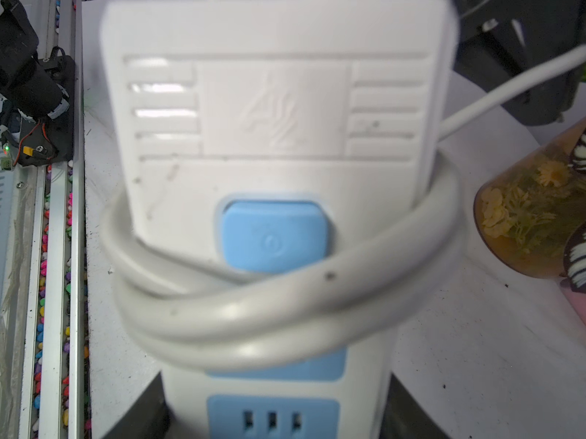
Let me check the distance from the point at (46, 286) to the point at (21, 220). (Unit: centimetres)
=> About 10.0 cm.
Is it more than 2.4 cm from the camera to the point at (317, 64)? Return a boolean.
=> true
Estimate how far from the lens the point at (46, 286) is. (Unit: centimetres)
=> The depth is 28.6 cm.
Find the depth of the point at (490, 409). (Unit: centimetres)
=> 30.9 cm, roughly.
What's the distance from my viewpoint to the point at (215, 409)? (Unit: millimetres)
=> It's 64 mm away.
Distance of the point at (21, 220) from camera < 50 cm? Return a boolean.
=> true
